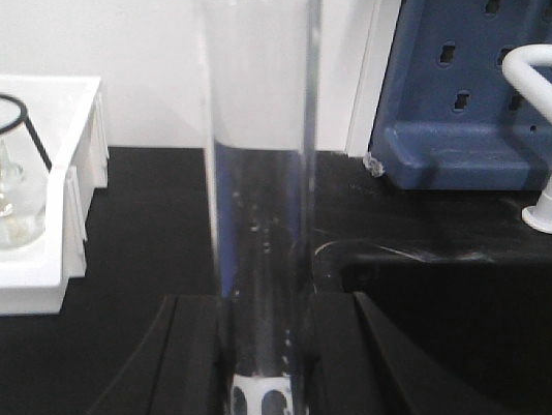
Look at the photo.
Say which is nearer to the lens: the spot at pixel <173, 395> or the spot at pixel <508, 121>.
the spot at pixel <173, 395>
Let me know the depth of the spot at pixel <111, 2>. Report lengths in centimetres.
53.7 cm
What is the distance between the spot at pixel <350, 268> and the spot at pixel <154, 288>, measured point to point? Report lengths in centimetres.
18.5 cm
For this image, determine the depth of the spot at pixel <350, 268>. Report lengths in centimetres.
49.7 cm
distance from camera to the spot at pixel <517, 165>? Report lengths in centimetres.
58.1 cm
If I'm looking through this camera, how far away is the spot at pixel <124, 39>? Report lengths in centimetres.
56.1 cm
